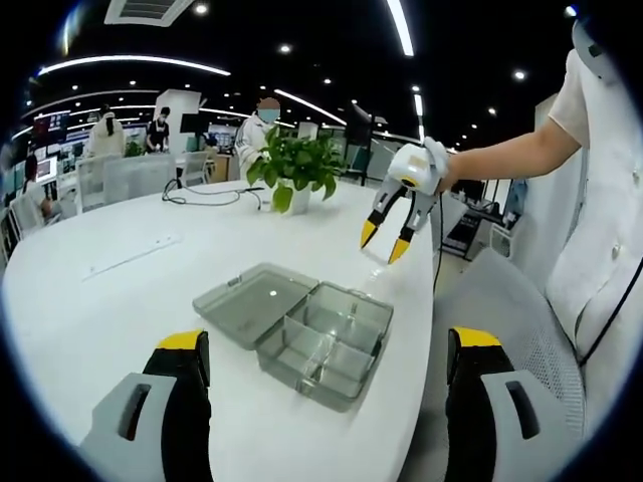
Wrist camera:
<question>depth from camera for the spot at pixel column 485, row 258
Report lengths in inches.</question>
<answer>Roughly 12.1 inches</answer>
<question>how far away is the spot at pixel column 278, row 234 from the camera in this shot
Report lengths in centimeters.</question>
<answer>Roughly 57.3 centimeters</answer>
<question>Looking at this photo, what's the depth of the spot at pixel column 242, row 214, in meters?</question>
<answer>Roughly 0.680 meters</answer>
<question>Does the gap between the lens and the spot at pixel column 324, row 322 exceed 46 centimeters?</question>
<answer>Nope</answer>
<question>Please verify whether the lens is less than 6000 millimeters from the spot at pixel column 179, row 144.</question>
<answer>Yep</answer>
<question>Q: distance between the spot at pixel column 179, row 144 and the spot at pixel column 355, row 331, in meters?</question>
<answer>Roughly 4.549 meters</answer>
